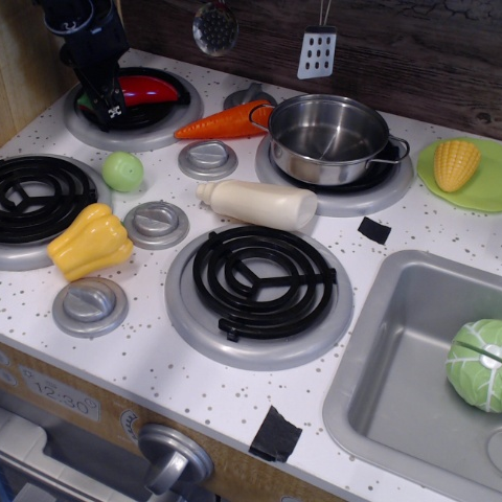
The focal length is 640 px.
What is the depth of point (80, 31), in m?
0.49
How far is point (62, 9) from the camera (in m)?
0.48
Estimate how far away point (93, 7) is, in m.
0.50
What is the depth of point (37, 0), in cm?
48.3
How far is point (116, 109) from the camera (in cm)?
53.8
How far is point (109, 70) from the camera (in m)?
0.53
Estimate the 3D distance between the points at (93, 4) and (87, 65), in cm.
5.1
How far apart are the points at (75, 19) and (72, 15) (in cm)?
0.5
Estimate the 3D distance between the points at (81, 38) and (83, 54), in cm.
1.7
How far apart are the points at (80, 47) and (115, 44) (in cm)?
3.1
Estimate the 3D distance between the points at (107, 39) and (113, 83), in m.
0.04
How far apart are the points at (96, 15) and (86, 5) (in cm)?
1.0
